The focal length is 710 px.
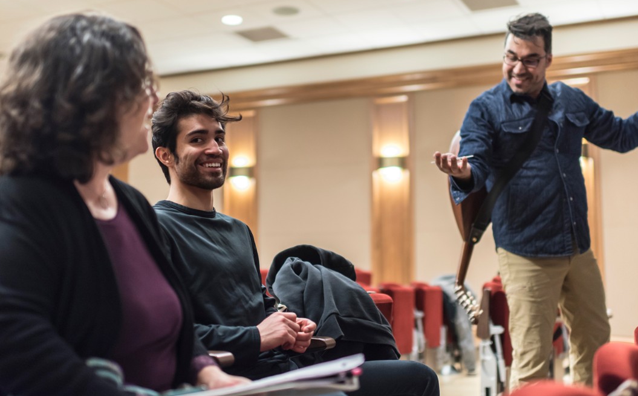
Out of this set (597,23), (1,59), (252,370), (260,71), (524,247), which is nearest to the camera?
(1,59)

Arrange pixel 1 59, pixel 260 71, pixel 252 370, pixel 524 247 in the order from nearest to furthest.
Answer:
pixel 1 59
pixel 252 370
pixel 524 247
pixel 260 71

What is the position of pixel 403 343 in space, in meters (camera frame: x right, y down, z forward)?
(0.57, 0.98, 4.75)

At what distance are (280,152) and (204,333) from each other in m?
7.84

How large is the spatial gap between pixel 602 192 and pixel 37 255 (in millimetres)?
7513

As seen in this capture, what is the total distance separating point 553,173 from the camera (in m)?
2.70

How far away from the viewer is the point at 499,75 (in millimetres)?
8219

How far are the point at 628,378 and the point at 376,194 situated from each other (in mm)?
7924

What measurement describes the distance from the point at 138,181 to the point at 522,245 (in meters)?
8.19

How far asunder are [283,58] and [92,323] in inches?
336

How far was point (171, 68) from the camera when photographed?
385 inches

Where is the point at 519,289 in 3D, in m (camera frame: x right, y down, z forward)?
(0.75, 0.35, 2.64)

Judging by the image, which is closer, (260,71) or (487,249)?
(487,249)

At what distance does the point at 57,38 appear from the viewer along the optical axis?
108 cm

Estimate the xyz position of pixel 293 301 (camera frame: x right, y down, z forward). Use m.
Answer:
(-0.08, 0.31, 2.14)

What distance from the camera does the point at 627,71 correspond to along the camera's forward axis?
7652 millimetres

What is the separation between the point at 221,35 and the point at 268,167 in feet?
6.41

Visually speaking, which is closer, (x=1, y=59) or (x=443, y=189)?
(x=1, y=59)

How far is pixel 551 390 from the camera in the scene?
0.76 metres

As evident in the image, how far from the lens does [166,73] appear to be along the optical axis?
10093mm

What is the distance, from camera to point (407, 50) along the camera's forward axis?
879 centimetres

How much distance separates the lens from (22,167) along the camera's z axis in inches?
41.7

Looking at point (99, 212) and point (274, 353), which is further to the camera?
point (274, 353)
